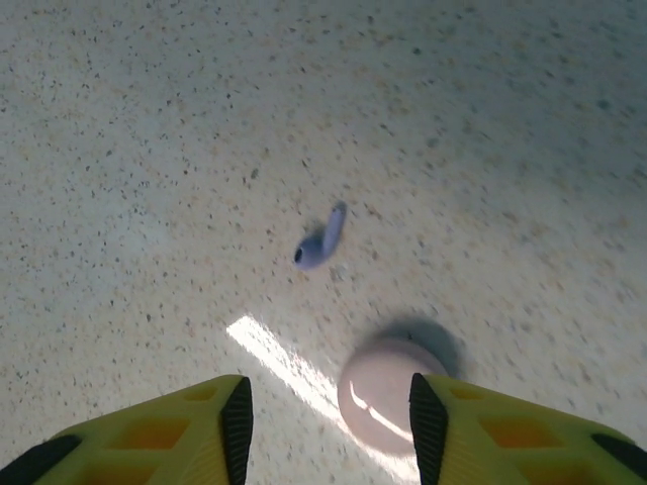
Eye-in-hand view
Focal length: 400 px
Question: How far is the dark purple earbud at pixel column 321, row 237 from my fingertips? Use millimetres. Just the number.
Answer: 101

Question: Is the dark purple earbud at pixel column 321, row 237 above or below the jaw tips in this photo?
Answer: above

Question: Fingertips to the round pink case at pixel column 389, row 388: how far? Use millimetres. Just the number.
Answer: 76

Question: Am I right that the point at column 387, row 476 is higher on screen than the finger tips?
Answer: no

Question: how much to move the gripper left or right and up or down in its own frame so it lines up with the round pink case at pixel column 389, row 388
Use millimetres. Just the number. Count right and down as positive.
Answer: [25, 51]

